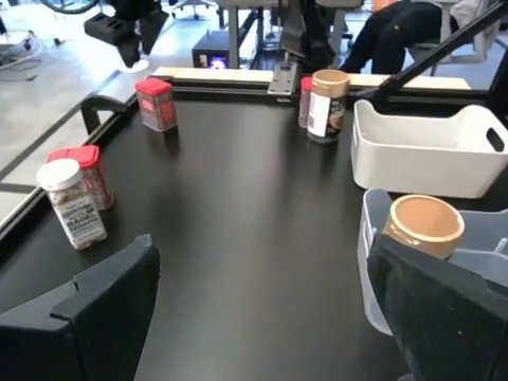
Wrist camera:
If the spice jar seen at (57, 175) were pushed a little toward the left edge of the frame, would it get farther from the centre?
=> yes
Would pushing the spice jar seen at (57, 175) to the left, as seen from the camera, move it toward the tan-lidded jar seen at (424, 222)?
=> no
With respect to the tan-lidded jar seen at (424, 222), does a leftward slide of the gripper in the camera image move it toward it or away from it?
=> away from it
